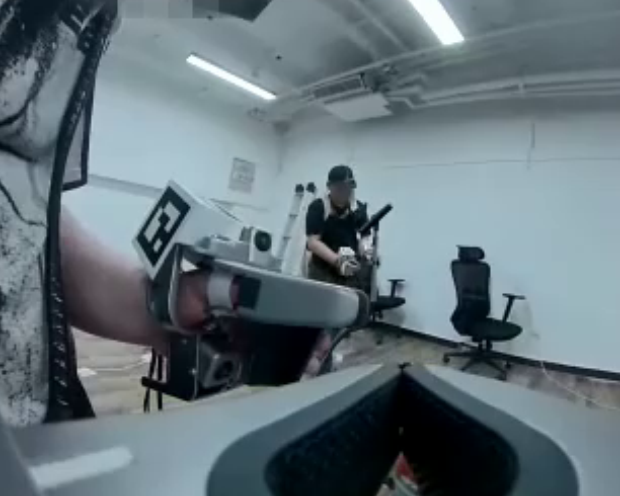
how far away is point <351, 49> from the camera in this shot
[feet] About 10.3 feet.
Which is at less depth: point <432, 322> or point <501, 167>? Point <501, 167>.
Does the camera see point <128, 162> from a shorter distance than point <420, 195>? No.
